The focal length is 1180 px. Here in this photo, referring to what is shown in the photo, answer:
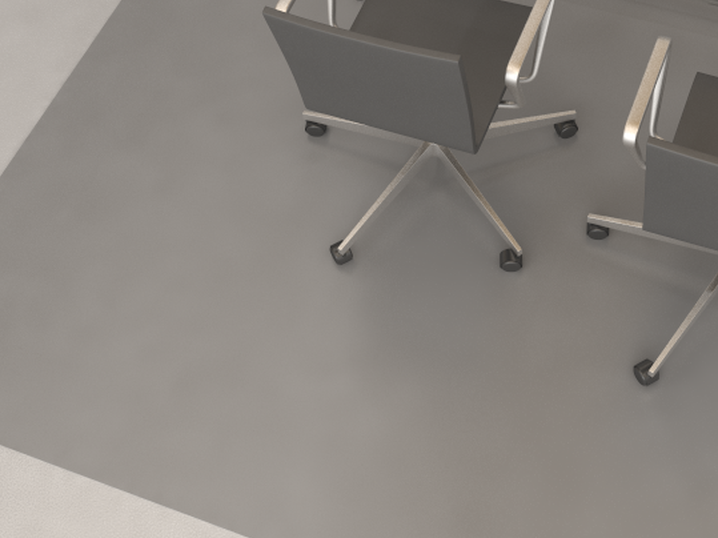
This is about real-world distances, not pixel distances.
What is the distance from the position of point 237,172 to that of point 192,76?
0.37m

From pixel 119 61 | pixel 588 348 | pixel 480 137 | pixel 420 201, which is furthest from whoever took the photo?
pixel 119 61

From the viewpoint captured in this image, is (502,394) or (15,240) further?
(15,240)

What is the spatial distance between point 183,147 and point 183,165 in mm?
62

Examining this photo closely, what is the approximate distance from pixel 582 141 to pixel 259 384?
3.46 feet

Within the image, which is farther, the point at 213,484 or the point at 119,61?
the point at 119,61

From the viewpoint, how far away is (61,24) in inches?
139

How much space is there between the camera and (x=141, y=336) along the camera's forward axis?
2.97m

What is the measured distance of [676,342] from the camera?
2668 millimetres

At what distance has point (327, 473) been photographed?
272 cm

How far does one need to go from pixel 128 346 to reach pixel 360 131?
0.80m

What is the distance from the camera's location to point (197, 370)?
2.90 metres

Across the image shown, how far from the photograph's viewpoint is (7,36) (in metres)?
3.54

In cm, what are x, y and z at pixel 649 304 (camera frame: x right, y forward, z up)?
(70, 282, -9)

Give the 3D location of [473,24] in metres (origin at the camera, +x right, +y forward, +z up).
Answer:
(0.27, 2.78, 0.58)

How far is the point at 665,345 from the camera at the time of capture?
2.76m

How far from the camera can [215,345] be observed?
2927 mm

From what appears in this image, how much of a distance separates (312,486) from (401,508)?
212 millimetres

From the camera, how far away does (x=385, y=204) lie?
2.97 meters

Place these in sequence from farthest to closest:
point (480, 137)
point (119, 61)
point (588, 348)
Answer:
point (119, 61), point (588, 348), point (480, 137)

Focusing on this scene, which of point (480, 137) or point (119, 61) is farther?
point (119, 61)

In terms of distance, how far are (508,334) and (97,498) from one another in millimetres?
1021

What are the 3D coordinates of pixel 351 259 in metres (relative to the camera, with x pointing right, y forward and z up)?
(-0.02, 2.98, 0.03)
